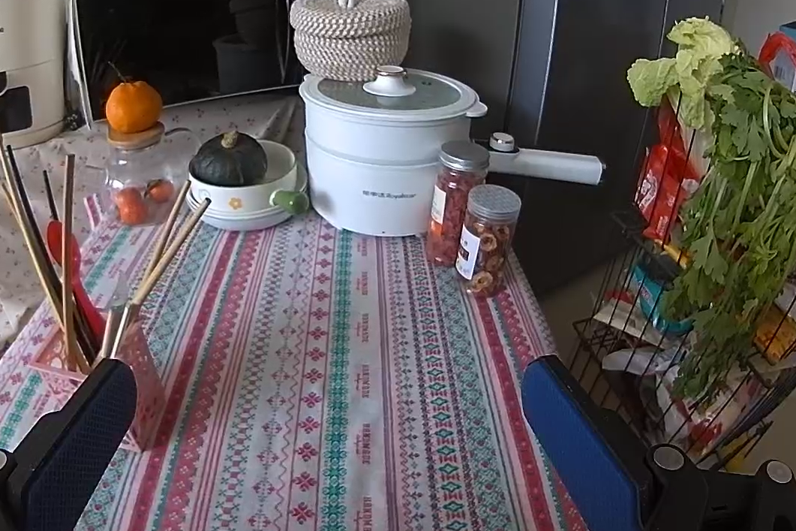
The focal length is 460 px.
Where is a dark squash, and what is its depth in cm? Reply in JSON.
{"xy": [230, 159], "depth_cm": 57.9}
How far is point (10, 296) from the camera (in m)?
0.670
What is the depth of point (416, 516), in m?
0.292
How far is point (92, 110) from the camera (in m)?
0.634
